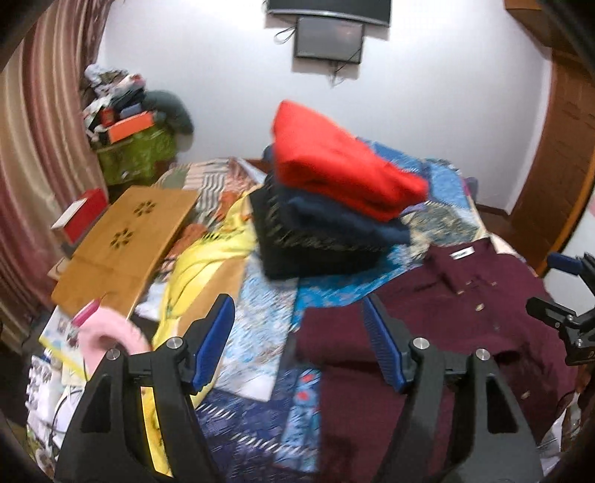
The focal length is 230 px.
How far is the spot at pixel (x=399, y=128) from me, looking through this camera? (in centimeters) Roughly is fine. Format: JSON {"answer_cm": 133}
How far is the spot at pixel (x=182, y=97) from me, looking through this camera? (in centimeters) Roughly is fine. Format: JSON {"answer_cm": 118}
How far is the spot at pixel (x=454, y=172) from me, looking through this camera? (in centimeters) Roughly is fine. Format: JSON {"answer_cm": 78}
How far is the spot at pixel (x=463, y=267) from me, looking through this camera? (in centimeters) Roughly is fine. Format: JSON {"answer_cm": 35}
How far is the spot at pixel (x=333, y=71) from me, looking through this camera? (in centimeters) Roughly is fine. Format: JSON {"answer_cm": 111}
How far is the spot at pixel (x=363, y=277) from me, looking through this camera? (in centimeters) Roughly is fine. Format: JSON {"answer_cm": 43}
